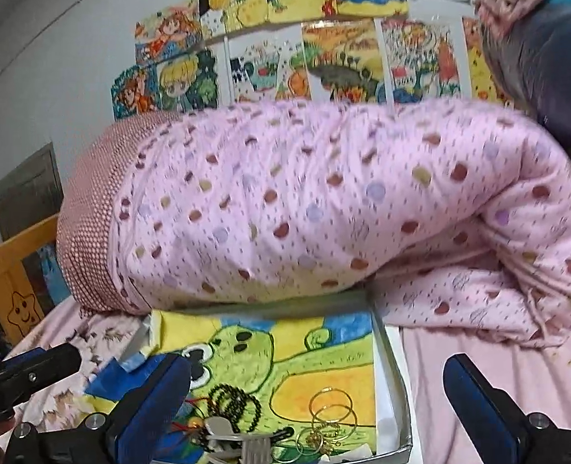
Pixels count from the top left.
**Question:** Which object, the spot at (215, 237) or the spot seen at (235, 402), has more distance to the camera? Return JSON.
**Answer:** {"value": "spot at (215, 237)"}

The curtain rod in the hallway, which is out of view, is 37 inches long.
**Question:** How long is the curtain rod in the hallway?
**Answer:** The curtain rod in the hallway is 37 inches long.

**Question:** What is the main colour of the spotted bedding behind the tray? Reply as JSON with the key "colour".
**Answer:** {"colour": "pink"}

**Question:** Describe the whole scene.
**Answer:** A shallow tray with a bright cartoon picture in its base sits on a bed and holds a jumble of small accessories, including dark beads and thin hoops. Behind it is a big heap of folded bedding, with colourful pictures on the wall above. Black gripper parts show along the lower edges of the view.

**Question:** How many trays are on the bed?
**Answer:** There is one tray on the bed.

